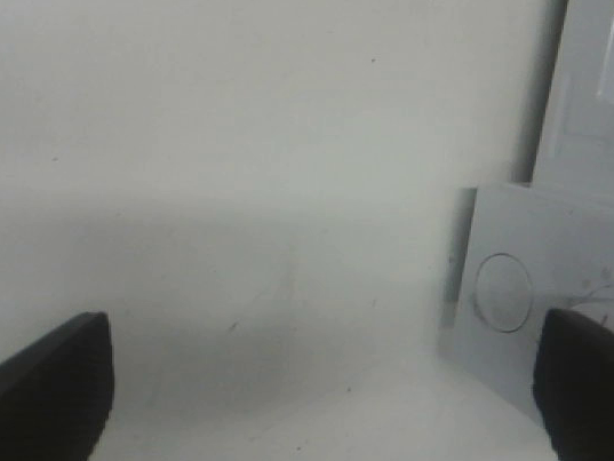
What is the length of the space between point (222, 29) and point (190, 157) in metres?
0.05

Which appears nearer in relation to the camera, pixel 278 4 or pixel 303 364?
pixel 278 4

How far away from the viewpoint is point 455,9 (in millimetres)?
271

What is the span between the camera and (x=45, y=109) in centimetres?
21.1

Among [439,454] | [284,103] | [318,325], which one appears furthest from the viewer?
[439,454]

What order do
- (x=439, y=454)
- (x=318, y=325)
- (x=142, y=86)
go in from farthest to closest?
1. (x=439, y=454)
2. (x=318, y=325)
3. (x=142, y=86)

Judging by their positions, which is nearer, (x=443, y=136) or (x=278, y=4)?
(x=278, y=4)

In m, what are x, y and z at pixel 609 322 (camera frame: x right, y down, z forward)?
(0.106, 0.032, 0.201)

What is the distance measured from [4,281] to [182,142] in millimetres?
84

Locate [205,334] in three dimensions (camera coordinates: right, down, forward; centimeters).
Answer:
(-4.5, 4.6, 26.0)

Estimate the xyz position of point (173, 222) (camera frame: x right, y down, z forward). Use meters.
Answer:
(-0.056, -0.003, 0.241)

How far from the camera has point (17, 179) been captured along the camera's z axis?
213 millimetres

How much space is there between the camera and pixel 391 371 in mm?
311

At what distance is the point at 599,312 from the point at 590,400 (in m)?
0.12

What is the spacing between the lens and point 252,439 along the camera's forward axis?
284 millimetres

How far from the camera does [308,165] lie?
0.26 metres

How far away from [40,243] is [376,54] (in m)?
0.16

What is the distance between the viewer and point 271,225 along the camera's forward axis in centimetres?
26.0

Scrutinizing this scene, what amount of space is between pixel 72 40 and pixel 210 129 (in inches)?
2.35

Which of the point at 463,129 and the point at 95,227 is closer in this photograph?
the point at 95,227

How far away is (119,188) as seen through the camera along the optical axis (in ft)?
0.75

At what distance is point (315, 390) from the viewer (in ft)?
0.96

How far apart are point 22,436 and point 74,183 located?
14.9 cm
